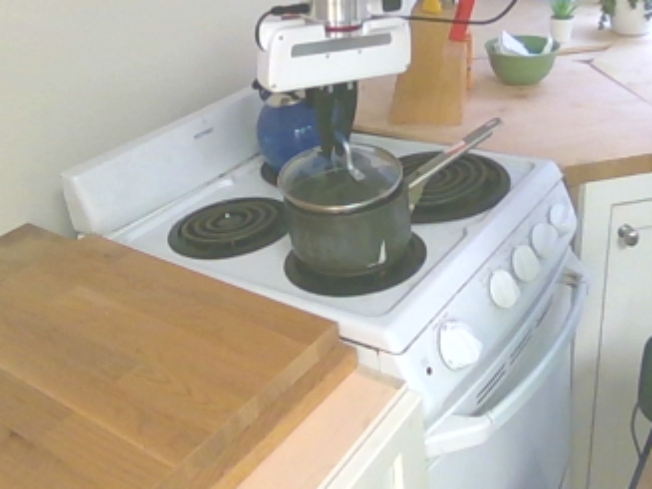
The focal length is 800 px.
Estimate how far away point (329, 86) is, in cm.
96.6
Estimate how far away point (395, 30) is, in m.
0.981
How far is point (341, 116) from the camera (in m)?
0.988
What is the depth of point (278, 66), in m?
0.914
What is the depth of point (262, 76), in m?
0.923
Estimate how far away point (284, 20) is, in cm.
91.8
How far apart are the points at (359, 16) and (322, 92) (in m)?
0.104
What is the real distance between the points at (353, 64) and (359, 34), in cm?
3.6
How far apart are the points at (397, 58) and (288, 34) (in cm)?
15.8
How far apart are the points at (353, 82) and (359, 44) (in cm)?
4.8
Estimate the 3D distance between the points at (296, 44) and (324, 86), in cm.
6.8
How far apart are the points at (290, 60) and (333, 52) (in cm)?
5.8
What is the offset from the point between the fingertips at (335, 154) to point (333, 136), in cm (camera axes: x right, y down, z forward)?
-0.2, -2.2, -2.3
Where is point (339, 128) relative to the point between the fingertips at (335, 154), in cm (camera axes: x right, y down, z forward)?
0.5, -3.2, -1.5
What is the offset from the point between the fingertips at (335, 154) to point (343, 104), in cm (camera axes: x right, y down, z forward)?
1.0, -6.1, -2.9
